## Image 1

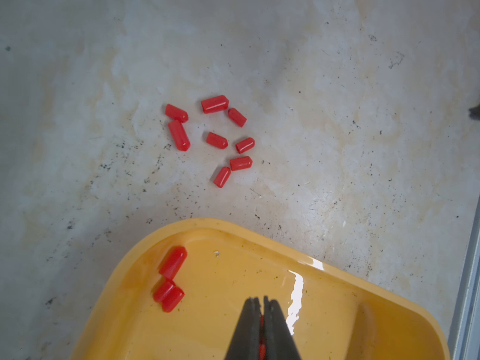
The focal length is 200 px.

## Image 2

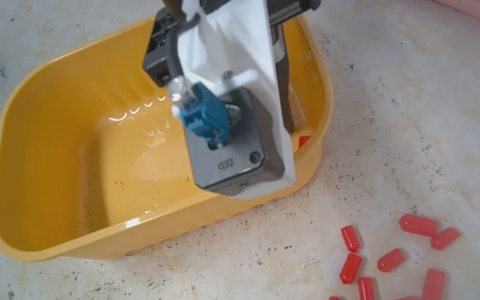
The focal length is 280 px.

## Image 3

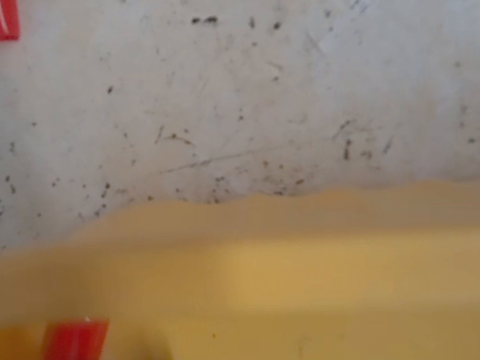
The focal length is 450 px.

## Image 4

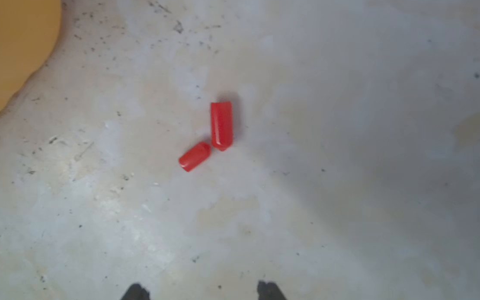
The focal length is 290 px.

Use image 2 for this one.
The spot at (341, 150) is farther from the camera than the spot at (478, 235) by 0.063 m.
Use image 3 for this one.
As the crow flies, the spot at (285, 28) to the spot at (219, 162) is 0.029 m.
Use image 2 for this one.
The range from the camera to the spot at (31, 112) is 0.273 m.
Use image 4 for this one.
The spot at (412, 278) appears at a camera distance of 0.177 m.
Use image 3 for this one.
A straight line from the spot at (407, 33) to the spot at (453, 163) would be 0.026 m long.
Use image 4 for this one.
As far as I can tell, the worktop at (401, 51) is 0.152 m from the camera.
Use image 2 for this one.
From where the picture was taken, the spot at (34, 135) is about 0.270 m away.
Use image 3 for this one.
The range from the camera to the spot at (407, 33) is 0.097 m.
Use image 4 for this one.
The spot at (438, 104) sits 0.158 m from the camera.
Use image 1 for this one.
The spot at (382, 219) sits 0.209 m from the camera.
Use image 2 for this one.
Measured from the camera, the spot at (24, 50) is 0.425 m away.
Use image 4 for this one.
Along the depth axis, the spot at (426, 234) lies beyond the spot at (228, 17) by 0.023 m.
